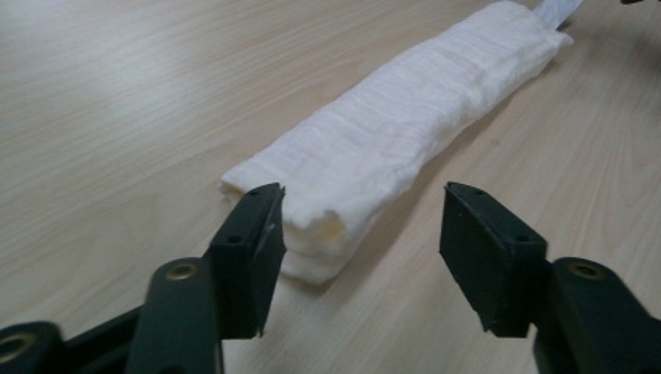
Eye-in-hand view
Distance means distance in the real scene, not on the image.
The point at (345,148) and the point at (27,128): distance? Roughly is fine. Answer in a sentence.
The 3D distance between the point at (345,148) and the point at (27,128) comes to 0.16 metres.
The point at (247,175): how much farther than the point at (562,279)? Roughly is fine. Answer in a sentence.
How much farther the point at (247,175) is than the point at (562,279) from the camera: 0.08 metres.
How much distance separates the camera from the point at (437,204)? Roughly is fine. Tell me briefly.
The camera depth at the point at (437,204) is 0.18 metres.
